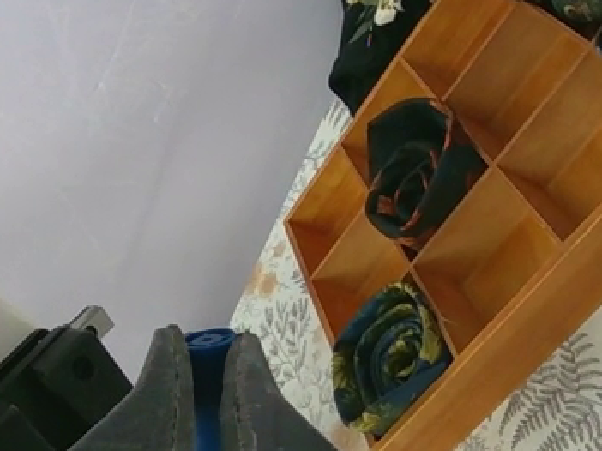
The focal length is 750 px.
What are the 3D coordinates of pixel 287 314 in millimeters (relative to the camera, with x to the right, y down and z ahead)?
(-14, 84, 696)

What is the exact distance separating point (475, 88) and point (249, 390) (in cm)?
45.4

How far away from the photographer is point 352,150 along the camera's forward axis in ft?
2.04

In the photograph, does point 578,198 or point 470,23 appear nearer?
point 578,198

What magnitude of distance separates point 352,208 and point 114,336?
321mm

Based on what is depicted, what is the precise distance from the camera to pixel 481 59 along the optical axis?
0.52 meters

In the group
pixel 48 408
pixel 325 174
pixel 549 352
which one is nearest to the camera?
pixel 48 408

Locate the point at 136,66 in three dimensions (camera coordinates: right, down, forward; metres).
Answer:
(-0.164, -0.158, 0.732)

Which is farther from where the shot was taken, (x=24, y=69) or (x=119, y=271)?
(x=119, y=271)

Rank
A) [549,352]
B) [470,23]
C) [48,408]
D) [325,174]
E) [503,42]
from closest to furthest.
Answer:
[48,408] < [549,352] < [503,42] < [470,23] < [325,174]

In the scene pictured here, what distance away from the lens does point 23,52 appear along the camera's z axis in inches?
26.91

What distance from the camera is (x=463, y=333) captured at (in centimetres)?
46.1

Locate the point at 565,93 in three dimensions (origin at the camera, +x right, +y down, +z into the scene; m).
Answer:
(0.149, -0.075, 0.447)

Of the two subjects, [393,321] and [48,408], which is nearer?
[48,408]

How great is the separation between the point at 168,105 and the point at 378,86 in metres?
0.25

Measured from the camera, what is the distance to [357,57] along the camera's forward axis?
0.63 m

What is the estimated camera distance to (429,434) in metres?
0.46

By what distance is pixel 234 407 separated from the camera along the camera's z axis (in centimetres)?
10.0

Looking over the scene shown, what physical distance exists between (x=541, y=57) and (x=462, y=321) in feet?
0.63

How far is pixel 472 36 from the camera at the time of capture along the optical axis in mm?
597

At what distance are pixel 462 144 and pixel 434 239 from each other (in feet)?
0.20

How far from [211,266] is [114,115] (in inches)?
7.90

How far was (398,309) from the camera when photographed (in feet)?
1.60
